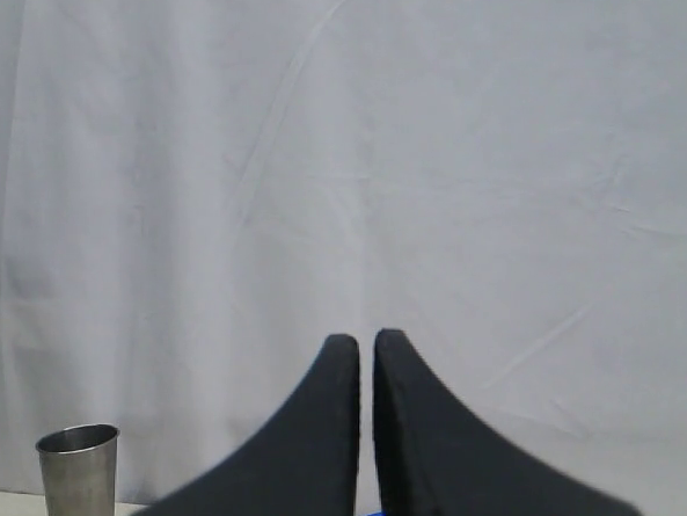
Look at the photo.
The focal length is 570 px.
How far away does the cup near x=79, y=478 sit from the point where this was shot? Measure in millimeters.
665 millimeters
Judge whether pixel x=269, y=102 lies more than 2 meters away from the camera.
no
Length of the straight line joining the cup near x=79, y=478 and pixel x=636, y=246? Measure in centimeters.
68.4 centimeters
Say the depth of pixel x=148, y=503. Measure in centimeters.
86.0 centimeters
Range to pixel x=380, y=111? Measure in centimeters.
73.3 centimeters
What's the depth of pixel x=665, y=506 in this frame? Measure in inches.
26.1 inches
